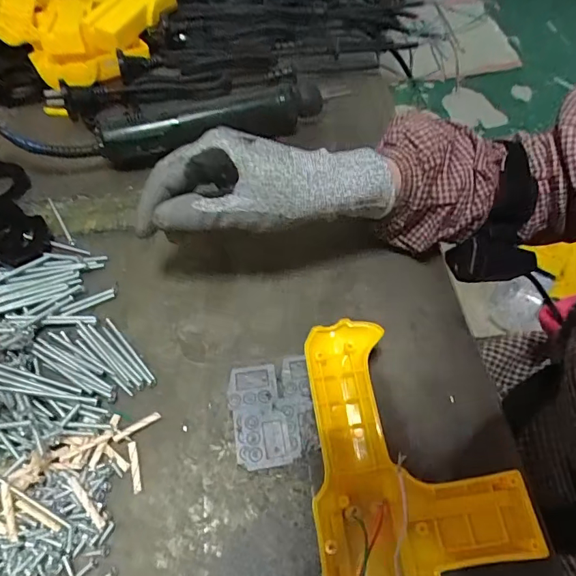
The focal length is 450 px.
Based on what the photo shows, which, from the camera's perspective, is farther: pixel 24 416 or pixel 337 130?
pixel 337 130

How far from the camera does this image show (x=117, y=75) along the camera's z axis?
482 millimetres

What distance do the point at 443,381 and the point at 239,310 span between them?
0.512 feet

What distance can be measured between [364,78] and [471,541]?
0.452 metres

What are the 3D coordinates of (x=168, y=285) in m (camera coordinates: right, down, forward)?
(-0.096, -0.002, 0.357)

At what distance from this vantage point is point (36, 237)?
0.376m

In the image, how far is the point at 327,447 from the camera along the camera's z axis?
10.43 inches

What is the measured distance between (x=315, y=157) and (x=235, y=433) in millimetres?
189

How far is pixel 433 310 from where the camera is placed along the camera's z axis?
340 millimetres

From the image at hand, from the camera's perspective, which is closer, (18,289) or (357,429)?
(357,429)

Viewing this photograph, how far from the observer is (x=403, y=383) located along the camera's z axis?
1.018ft

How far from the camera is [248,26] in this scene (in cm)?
53.2

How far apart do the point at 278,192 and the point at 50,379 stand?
0.661ft

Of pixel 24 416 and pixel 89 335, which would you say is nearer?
pixel 24 416

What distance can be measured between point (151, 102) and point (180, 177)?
266 millimetres

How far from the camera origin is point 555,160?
33.3 cm

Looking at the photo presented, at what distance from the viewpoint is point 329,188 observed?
0.292 meters

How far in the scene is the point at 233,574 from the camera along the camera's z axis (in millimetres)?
254

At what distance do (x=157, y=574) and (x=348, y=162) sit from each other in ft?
0.912

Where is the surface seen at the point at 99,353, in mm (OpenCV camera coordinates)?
(-135, 47, 321)

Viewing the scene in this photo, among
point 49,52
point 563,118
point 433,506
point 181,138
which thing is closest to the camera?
point 433,506

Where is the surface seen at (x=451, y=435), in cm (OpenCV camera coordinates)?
(10.6, 9.5, 28.9)

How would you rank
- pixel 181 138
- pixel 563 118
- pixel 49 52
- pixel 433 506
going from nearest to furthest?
pixel 433 506, pixel 563 118, pixel 181 138, pixel 49 52
